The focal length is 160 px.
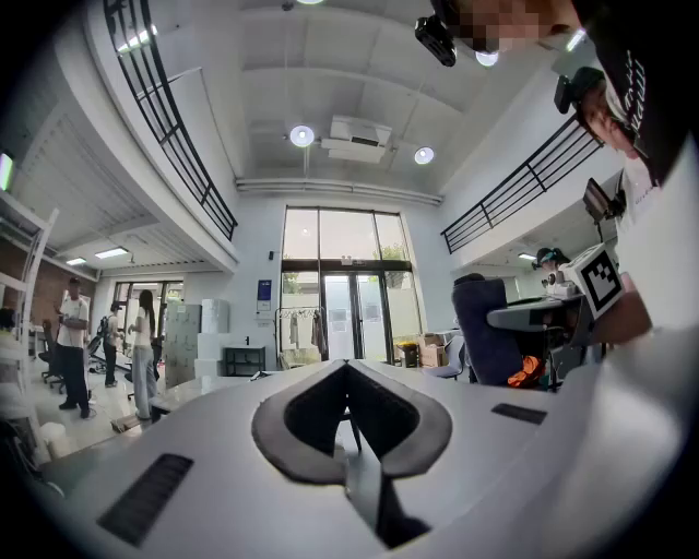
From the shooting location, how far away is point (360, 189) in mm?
4246

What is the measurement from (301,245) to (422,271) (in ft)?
10.52

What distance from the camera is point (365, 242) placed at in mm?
4406

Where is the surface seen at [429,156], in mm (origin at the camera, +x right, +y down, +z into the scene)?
(2182, -3173, 3371)

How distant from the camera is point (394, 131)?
342.2 centimetres

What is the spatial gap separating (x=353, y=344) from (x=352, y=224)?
3.17 metres

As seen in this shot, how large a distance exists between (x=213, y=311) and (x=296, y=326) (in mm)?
1666

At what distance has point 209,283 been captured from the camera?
3088 mm

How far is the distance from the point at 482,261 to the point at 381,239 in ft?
10.24

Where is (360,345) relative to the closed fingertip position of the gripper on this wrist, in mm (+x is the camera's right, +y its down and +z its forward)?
(366, 1430, 3480)

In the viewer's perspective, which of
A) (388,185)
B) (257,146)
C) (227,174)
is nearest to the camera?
(227,174)

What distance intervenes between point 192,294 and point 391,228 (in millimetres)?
5489

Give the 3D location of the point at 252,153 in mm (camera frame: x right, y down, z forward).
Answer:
(-2591, -3605, 3642)

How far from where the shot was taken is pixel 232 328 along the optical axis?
2946 millimetres

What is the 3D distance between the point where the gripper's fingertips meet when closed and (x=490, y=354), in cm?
19.8

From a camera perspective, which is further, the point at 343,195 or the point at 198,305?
the point at 343,195

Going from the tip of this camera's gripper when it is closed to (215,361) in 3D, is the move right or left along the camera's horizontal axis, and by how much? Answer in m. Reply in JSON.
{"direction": "left", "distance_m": 2.269}

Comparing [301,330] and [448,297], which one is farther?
[448,297]

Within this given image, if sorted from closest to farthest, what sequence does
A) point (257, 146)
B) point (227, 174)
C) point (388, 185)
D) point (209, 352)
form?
point (209, 352) < point (227, 174) < point (257, 146) < point (388, 185)

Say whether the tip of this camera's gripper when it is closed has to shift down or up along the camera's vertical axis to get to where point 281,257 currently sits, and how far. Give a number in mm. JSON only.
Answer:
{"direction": "up", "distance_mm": 590}

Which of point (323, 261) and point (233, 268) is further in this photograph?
point (323, 261)

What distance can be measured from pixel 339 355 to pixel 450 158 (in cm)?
624.7

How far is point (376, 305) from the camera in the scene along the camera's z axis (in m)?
3.94

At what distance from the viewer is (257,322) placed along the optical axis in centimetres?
308.6

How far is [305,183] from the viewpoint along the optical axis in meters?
3.94

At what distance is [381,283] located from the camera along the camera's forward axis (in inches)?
161.67

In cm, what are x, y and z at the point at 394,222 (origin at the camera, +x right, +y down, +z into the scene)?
(156.5, -181.3, 486.2)
